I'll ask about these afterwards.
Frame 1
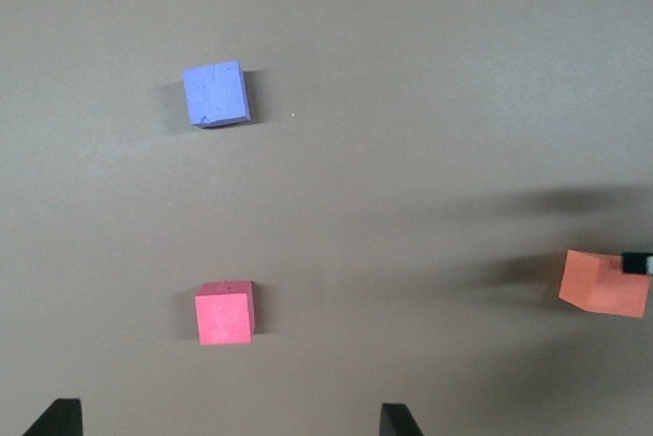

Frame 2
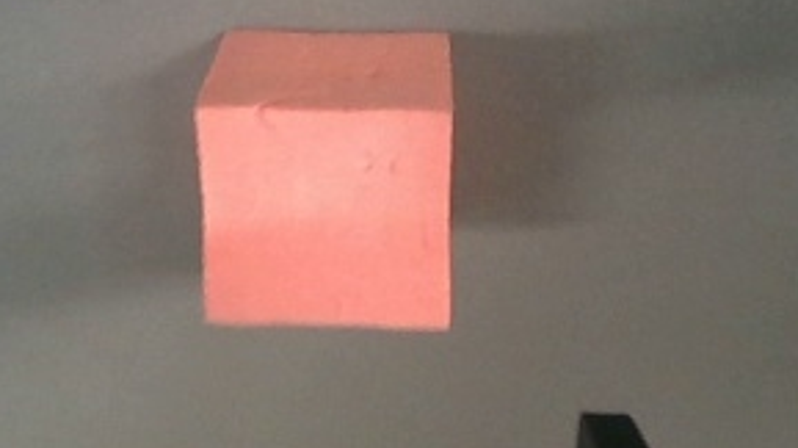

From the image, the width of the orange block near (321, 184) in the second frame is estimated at 5.9 cm.
